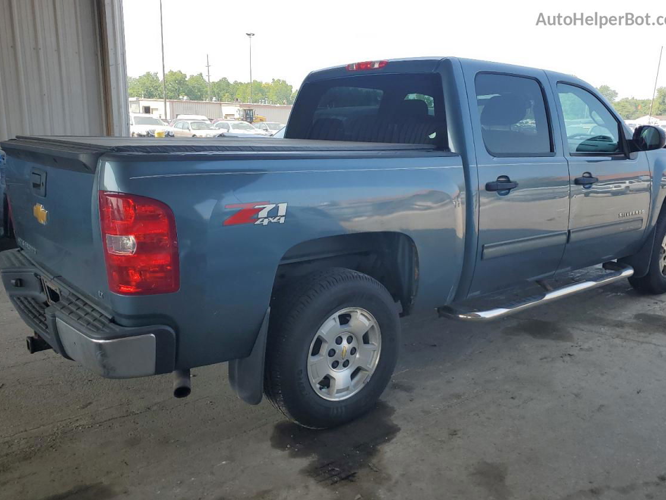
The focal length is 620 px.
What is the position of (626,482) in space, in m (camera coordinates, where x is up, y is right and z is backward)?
(-1.07, 1.35, -2.80)

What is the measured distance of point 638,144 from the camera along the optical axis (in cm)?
501

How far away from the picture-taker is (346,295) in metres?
3.13

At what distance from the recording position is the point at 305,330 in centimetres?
301

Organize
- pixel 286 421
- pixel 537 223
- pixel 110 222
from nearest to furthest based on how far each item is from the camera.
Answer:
pixel 110 222, pixel 286 421, pixel 537 223

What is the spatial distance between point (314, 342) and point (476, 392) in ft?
4.05

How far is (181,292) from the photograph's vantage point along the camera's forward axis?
8.47 feet

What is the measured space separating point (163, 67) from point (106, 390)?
51.9m

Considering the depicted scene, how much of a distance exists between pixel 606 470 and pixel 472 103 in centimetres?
217

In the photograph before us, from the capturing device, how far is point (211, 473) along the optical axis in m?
2.89

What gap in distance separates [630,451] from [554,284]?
2.63 metres

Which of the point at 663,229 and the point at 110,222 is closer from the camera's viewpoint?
the point at 110,222

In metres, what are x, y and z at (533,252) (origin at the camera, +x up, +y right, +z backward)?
(-0.02, 1.37, -4.17)

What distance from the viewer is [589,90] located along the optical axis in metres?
4.82

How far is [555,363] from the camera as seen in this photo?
422cm

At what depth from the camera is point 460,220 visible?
11.7ft

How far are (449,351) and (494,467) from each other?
1.55 m

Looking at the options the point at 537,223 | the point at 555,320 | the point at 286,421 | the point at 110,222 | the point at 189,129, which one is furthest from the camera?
the point at 189,129

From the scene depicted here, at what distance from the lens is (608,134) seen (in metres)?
4.86

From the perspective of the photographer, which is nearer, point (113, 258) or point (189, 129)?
point (113, 258)

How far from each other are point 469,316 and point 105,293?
212 centimetres

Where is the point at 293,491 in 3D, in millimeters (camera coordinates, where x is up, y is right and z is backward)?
(-1079, -175, -2749)

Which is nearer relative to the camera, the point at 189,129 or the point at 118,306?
the point at 118,306
